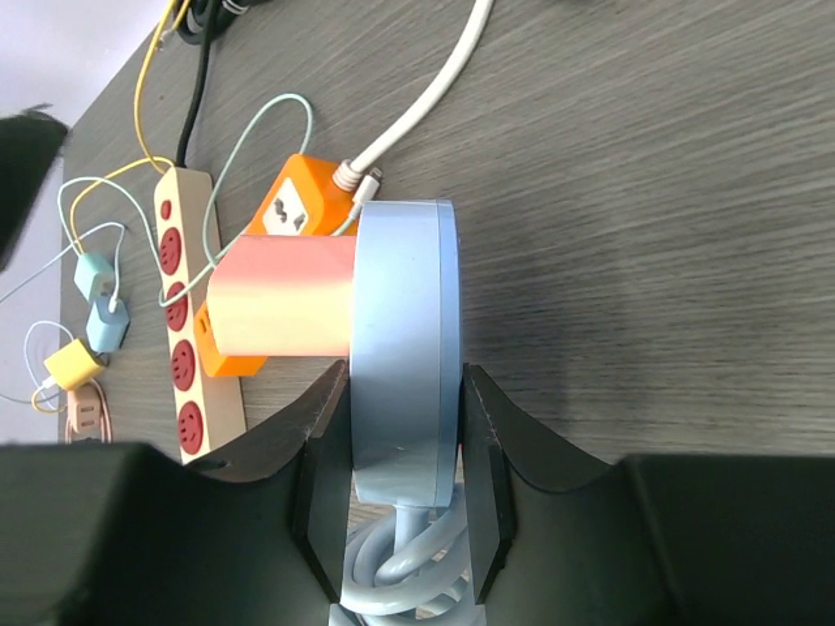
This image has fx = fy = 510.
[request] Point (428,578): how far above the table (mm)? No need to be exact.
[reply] 73 mm.
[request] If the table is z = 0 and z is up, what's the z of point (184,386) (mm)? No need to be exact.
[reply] 31 mm.
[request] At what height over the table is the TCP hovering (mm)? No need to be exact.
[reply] 74 mm.
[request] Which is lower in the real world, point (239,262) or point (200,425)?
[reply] Point (200,425).
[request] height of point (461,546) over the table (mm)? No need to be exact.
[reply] 63 mm.
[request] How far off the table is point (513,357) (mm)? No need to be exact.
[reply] 0 mm.
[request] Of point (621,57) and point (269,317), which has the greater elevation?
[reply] Point (269,317).
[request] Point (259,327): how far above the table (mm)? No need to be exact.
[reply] 107 mm.
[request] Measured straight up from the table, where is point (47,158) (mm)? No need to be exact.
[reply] 136 mm.
